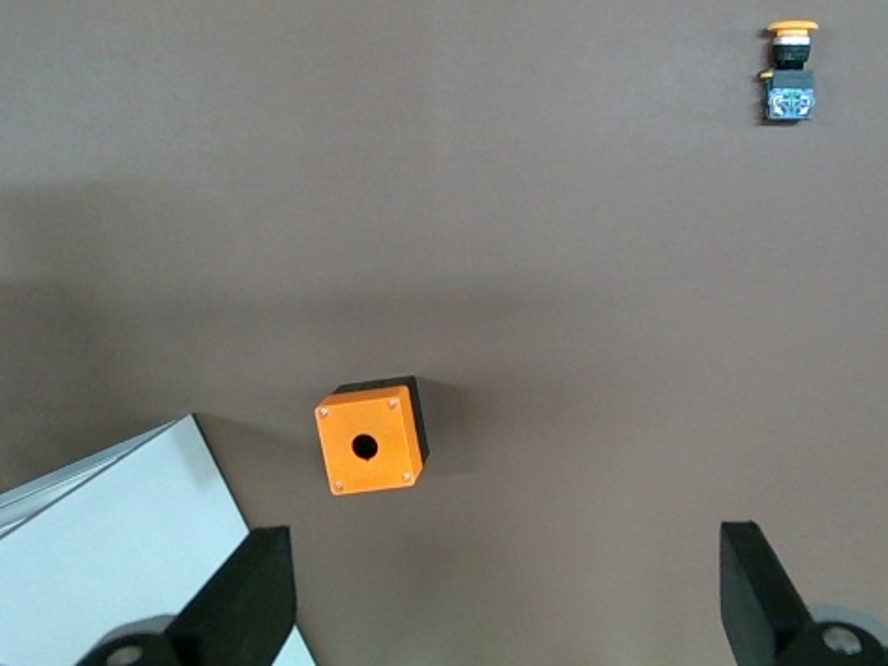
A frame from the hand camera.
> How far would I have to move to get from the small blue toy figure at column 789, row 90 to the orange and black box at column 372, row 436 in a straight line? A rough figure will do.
44cm
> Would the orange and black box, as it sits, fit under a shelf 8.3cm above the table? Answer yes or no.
yes
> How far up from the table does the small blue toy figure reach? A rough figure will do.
3cm
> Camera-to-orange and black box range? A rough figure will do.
59cm
